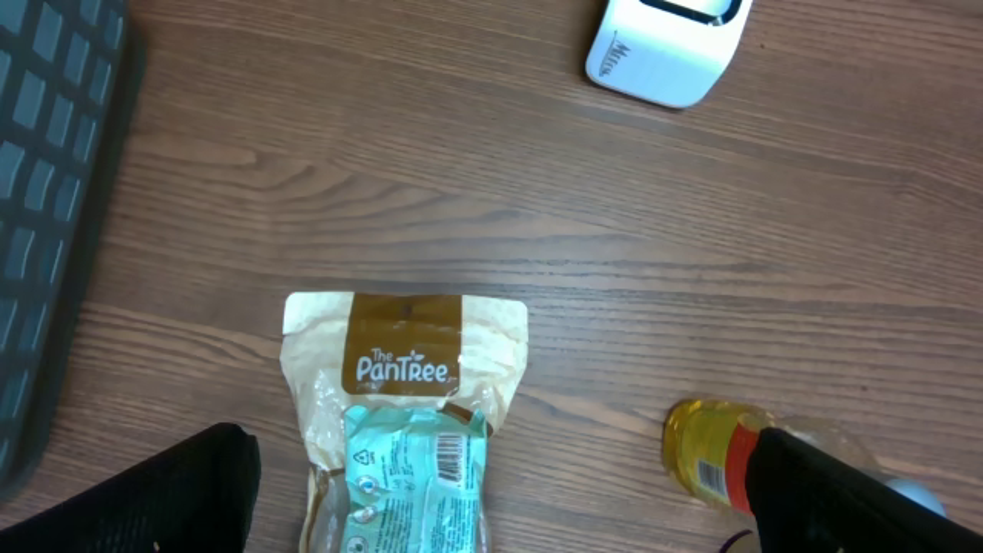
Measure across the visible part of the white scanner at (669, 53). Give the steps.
True size ≈ 9.2 cm
Endpoints: (590, 53), (733, 53)
Size in pixels = 733 - 590 = 143 px
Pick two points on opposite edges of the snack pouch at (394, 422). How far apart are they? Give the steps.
True size ≈ 12.2 cm
Endpoints: (298, 422), (503, 422)
Size in pixels = 503 - 298 = 205 px
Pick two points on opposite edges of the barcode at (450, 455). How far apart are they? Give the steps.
True size ≈ 2.7 cm
Endpoints: (450, 433), (450, 484)
Size in pixels = 484 - 433 = 51 px
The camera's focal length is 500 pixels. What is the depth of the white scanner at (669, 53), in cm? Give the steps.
Depth = focal length × true size / size in pixels = 500 × 9.2 / 143 = 32.2 cm
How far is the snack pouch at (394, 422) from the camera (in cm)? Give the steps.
Depth = focal length × true size / size in pixels = 500 × 12.2 / 205 = 29.8 cm
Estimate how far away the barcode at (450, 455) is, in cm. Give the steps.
Depth = focal length × true size / size in pixels = 500 × 2.7 / 51 = 26.5 cm
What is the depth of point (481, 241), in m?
0.350
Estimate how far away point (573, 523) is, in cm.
32.8
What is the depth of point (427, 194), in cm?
35.2
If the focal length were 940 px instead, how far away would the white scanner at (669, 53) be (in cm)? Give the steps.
Depth = focal length × true size / size in pixels = 940 × 9.2 / 143 = 60.5 cm
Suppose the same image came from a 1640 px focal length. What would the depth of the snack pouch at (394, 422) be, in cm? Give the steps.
Depth = focal length × true size / size in pixels = 1640 × 12.2 / 205 = 97.6 cm
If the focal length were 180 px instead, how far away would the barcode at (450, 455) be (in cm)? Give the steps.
Depth = focal length × true size / size in pixels = 180 × 2.7 / 51 = 9.5 cm
